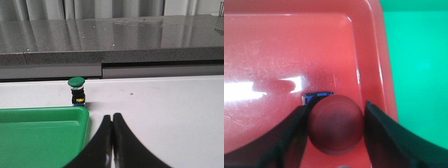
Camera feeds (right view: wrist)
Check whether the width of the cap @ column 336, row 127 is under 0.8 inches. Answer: No.
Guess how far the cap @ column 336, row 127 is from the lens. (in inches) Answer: 4.2 inches.
